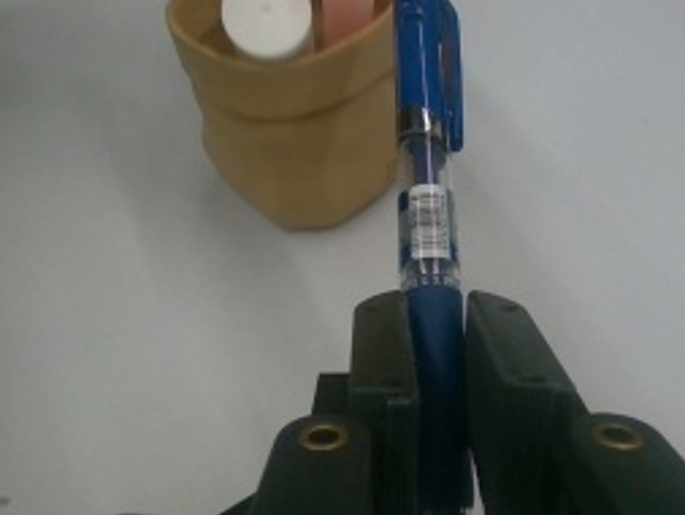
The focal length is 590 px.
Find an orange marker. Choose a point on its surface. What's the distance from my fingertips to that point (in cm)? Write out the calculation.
Where the fingertips would meet: pixel (422, 338), depth ≈ 11.2 cm
Orange marker: pixel (342, 12), depth ≈ 17.4 cm
Forward = object depth - fingertip depth = 17.4 - 11.2 = 6.2 cm
Right of the fingertips ≈ -1.9 cm
Down from the fingertips ≈ -9.3 cm
Straight-line distance = √(forward² + right² + down²) = √(6.2² + (-1.9)² + (-9.3)²) = 11.3 cm
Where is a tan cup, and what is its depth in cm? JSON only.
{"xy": [299, 142], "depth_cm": 19.0}
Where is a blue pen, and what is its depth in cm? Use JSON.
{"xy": [426, 50], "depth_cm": 11.3}
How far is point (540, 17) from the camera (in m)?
0.311
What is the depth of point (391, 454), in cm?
7.3
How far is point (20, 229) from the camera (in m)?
0.233
